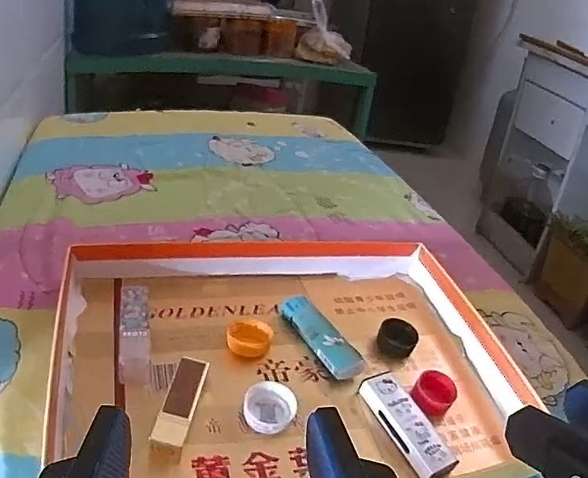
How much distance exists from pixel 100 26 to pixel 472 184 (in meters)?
1.790

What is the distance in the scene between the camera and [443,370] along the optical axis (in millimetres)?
346

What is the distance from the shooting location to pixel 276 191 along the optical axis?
56.6cm

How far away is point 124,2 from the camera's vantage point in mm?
1090

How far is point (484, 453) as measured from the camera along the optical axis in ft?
0.941

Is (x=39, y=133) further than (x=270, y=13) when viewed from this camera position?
No

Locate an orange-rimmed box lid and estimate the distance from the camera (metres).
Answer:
(62, 351), 0.272 metres

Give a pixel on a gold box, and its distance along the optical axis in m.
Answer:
[180,401], 0.255 m

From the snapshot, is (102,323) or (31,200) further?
(31,200)

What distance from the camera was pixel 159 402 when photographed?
0.272 meters

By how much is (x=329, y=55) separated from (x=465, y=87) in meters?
1.487

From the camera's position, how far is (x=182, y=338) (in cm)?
32.6

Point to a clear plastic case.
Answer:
(135, 315)

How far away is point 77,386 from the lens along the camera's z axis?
269 mm

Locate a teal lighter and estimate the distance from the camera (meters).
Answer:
[322,337], 0.331 meters

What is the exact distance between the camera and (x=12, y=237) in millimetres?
401

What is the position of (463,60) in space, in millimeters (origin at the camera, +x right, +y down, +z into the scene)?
(895, -931, 2378)

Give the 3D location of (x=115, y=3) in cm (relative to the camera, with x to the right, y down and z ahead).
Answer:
(-41.6, -59.5, 108.3)

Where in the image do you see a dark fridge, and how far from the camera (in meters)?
(417, 2), 2.128 meters

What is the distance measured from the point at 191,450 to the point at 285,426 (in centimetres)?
5.6

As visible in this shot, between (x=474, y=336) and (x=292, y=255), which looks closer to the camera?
(x=474, y=336)

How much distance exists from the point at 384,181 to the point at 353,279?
258 mm

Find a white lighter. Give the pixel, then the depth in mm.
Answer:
[408, 435], 274 mm
